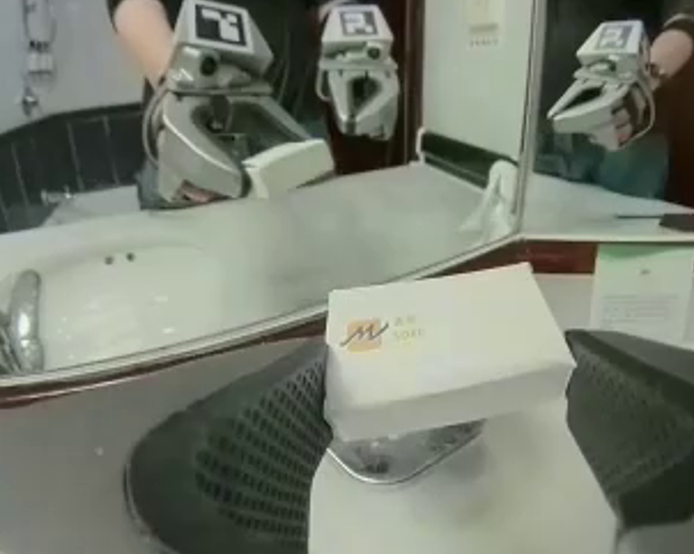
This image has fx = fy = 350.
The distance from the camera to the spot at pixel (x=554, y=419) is 273 millimetres.
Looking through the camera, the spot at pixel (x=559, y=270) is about 263 millimetres away.
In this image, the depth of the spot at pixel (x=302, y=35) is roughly 620 millimetres.
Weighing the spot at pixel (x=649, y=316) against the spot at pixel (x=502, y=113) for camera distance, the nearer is the spot at pixel (x=649, y=316).
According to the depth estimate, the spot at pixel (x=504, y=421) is 284 millimetres from the camera.
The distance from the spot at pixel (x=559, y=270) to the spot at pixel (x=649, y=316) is 89 millimetres.
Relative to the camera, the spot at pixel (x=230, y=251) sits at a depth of 601 millimetres.
